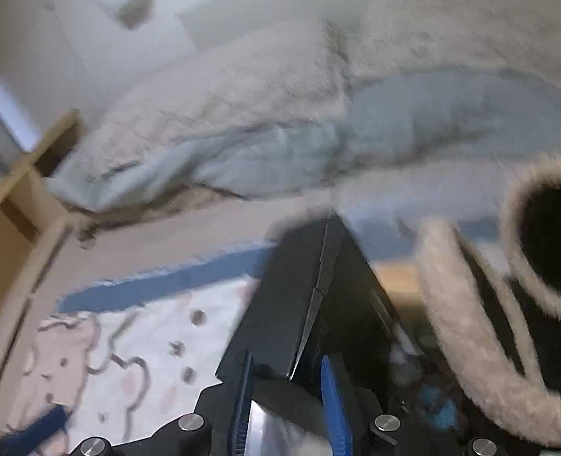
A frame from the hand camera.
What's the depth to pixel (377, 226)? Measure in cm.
47.1
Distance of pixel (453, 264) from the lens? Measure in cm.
12.9
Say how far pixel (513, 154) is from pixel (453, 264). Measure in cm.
51.2
